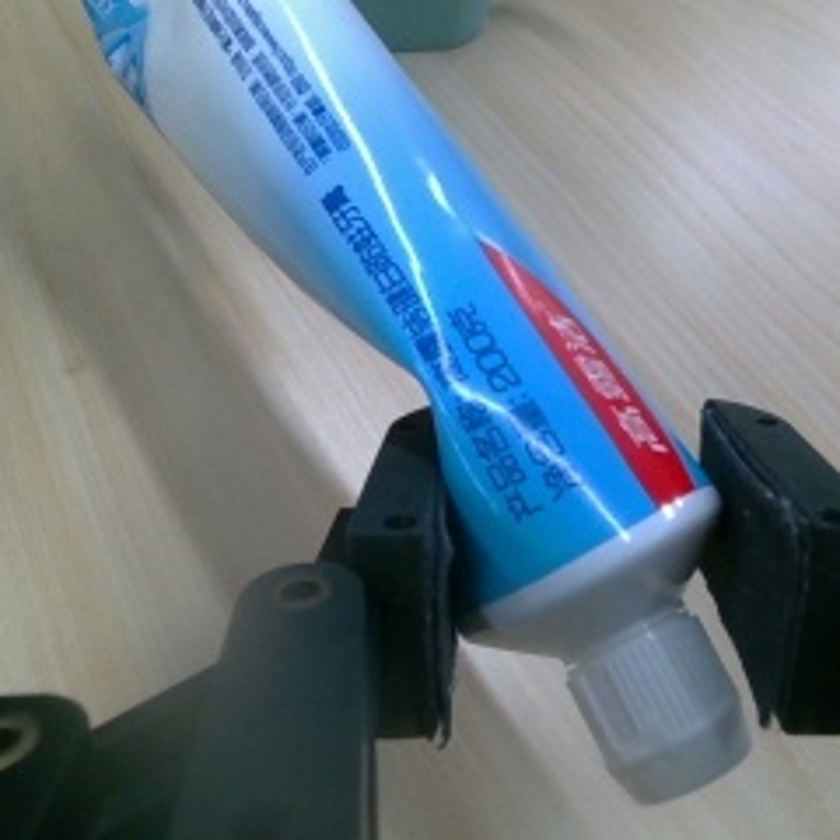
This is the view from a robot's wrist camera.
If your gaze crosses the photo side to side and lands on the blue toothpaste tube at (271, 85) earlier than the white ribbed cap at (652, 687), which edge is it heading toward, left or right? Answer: Right.
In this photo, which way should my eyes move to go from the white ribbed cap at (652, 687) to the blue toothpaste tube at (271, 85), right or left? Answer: Left.
